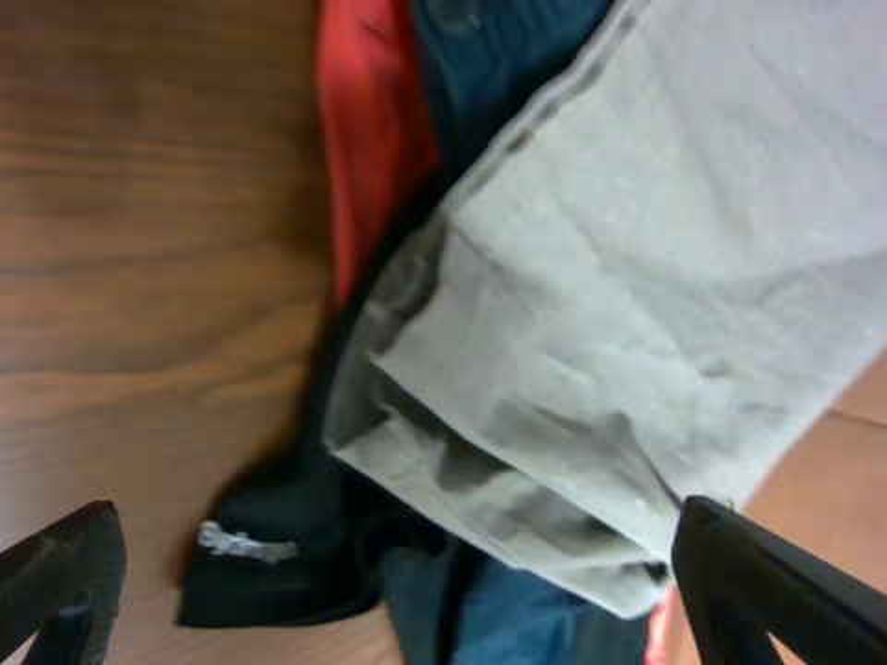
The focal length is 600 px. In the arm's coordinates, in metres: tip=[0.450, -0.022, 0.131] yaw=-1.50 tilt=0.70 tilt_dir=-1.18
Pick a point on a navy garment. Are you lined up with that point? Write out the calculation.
Navy garment: pixel (499, 45)
Spot straight below the gripper: (132, 356)
Error right in the picture ≈ 0.098 m
Error up in the picture ≈ 0.100 m
Picture right, in the arm's axes = (cos(yaw), sin(yaw)) = (cos(-1.50), sin(-1.50)) = (0.071, -0.997)
Picture up, in the arm's axes = (-sin(yaw), cos(yaw)) = (0.997, 0.071)
Move = error right * picture right + error up * picture up = 0.098 * (0.071, -0.997) + 0.100 * (0.997, 0.071) = (0.107, -0.091) m
Target = tip + move = (0.450, -0.022) + (0.107, -0.091) = (0.557, -0.113) m
Distance to move = sqrt(0.107^2 + (-0.091)^2) = 0.140 m
Lined up (within 0.02 m)? 0.140 >= 0.02, so no
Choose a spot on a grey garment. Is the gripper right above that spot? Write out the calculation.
Grey garment: pixel (697, 333)
Spot straight below the gripper: (132, 356)
Error right in the picture ≈ 0.187 m
Error up in the picture ≈ 0.001 m
Picture right, in the arm's axes = (cos(yaw), sin(yaw)) = (cos(-1.50), sin(-1.50)) = (0.071, -0.997)
Picture up, in the arm's axes = (-sin(yaw), cos(yaw)) = (0.997, 0.071)
Move = error right * picture right + error up * picture up = 0.187 * (0.071, -0.997) + 0.001 * (0.997, 0.071) = (0.014, -0.186) m
Target = tip + move = (0.450, -0.022) + (0.014, -0.186) = (0.464, -0.208) m
Distance to move = sqrt(0.014^2 + (-0.186)^2) = 0.187 m
Lined up (within 0.02 m)? 0.187 >= 0.02, so no
